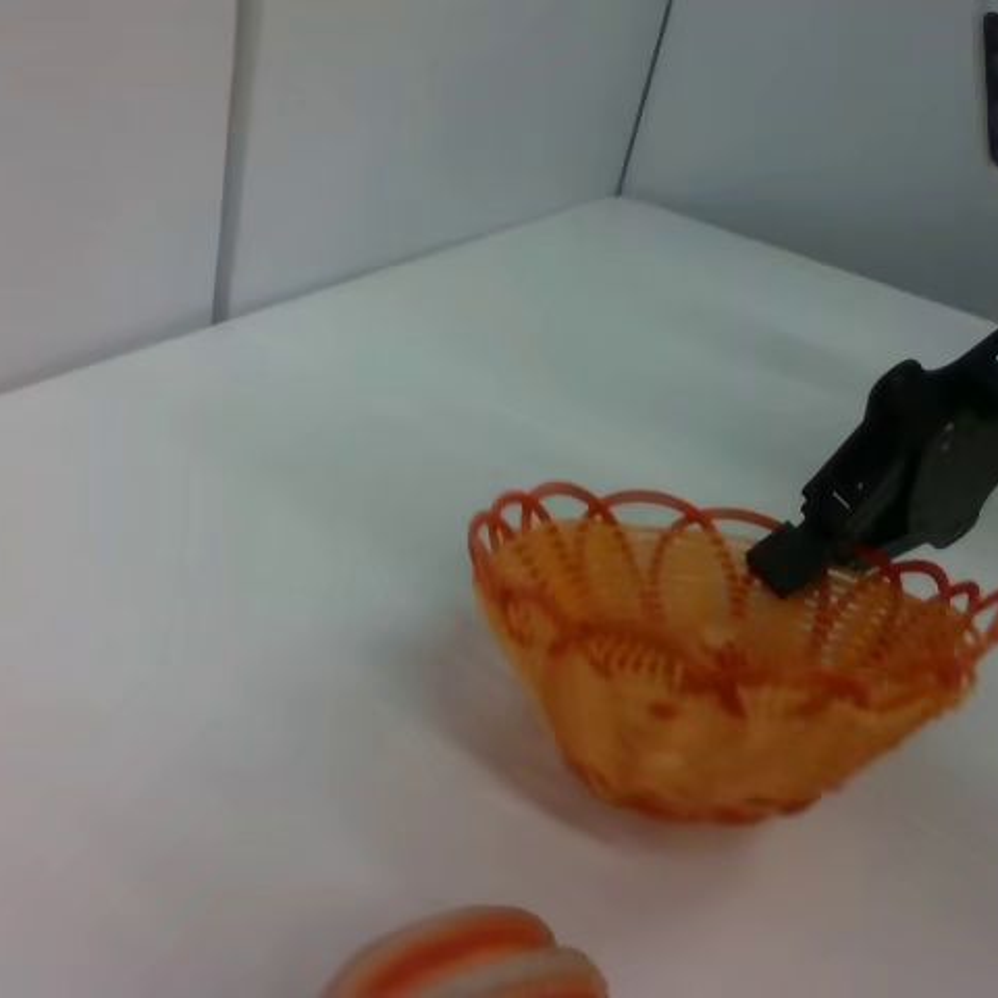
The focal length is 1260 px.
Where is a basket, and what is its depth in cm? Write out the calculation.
Location: (703, 697)
Opposite edges: (480, 602), (920, 725)
Size in the image = sqrt((920 - 480)^2 + (725 - 602)^2) = 457 px
Actual size ≈ 11.4 cm
Depth = focal length * actual size / size in the image = 1260 * 11.4 / 457 = 31.4 cm
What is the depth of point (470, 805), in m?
0.328
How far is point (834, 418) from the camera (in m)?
0.602
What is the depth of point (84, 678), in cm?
34.1
